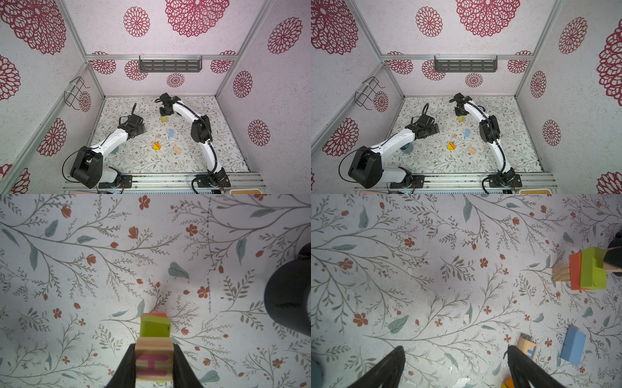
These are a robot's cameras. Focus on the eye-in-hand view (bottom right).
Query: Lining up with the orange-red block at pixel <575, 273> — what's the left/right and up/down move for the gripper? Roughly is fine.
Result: right by 21 centimetres / up by 3 centimetres
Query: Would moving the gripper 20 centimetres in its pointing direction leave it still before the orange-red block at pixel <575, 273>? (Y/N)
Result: N
